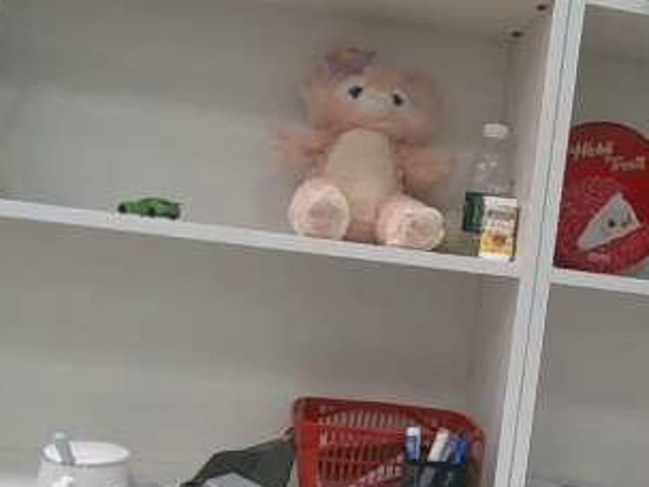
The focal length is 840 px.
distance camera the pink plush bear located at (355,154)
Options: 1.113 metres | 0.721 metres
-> 1.113 metres
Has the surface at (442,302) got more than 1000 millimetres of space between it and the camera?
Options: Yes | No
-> Yes
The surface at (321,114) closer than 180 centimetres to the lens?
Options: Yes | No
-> Yes
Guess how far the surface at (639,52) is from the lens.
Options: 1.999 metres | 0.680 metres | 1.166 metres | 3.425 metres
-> 1.166 metres
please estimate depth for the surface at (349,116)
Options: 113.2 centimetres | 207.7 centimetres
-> 113.2 centimetres
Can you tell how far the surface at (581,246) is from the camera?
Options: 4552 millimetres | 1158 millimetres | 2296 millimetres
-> 1158 millimetres
